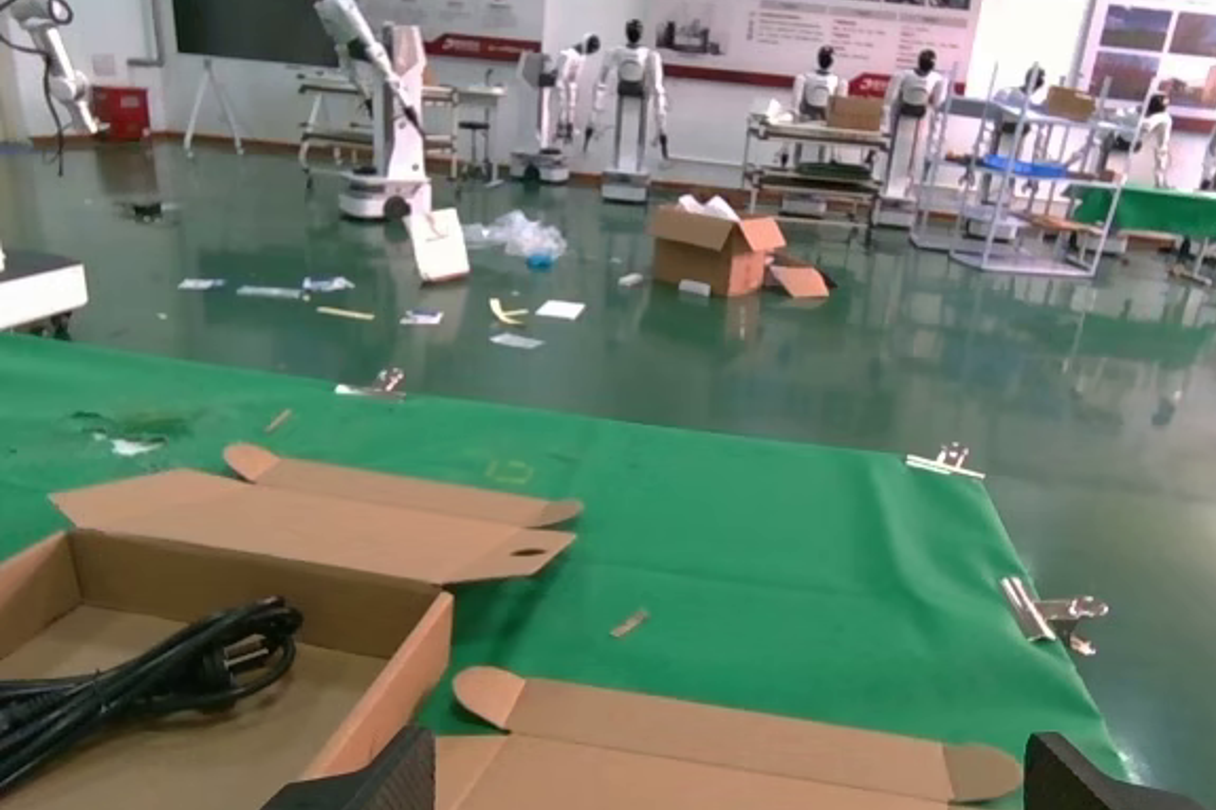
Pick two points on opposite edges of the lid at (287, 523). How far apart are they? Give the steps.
Physical size ≈ 32.2 cm
Edge pixels: (76, 490), (546, 564)
Size in the image = √((546 − 76)² + (564 − 490)²) = 476 px
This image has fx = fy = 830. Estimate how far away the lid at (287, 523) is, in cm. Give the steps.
Depth = focal length × physical size ÷ size in the image = 830 × 32.2 ÷ 476 = 56.1 cm
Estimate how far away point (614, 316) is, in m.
4.002
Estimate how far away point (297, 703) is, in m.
0.451
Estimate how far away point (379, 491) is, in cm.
68.3
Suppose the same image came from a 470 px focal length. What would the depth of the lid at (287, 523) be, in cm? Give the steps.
Depth = focal length × physical size ÷ size in the image = 470 × 32.2 ÷ 476 = 31.8 cm
